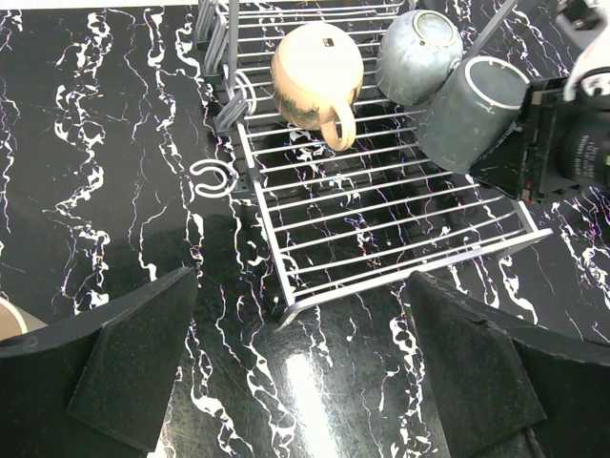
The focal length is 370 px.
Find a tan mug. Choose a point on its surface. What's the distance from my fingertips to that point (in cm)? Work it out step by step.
Where the fingertips would meet: at (301, 280), depth ≈ 14.9 cm
Tan mug: at (316, 64), depth ≈ 36.8 cm
Ahead = object depth − fingertip depth = 36.8 − 14.9 = 21.9 cm
Right of the fingertips ≈ 1.2 cm
Down from the fingertips ≈ -18.6 cm
Straight-line distance = √(ahead² + right² + down²) = √(21.9² + 1.2² + (-18.6)²) = 28.8 cm
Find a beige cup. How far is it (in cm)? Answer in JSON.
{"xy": [17, 322], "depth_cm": 24.0}
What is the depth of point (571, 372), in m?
0.06
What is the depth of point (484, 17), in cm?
65.5
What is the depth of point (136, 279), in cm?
38.4
